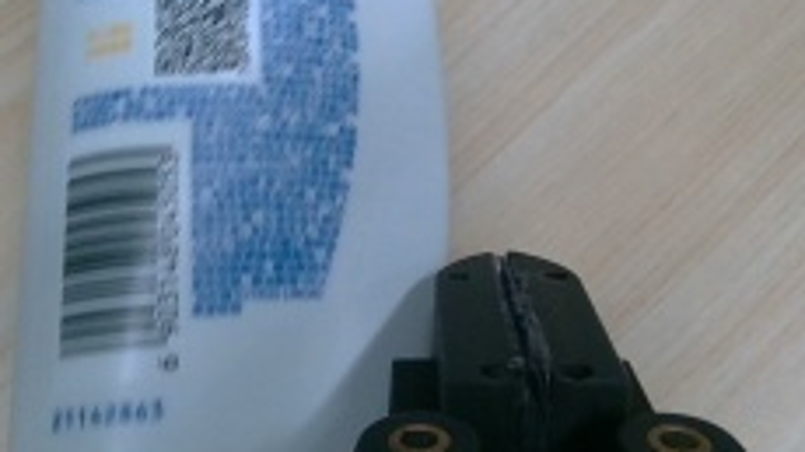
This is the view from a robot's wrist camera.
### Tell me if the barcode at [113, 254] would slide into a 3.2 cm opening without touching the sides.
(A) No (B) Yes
B

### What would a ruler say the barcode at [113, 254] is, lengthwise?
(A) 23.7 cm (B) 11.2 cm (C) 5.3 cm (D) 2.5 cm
D

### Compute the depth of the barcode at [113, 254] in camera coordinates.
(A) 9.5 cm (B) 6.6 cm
A

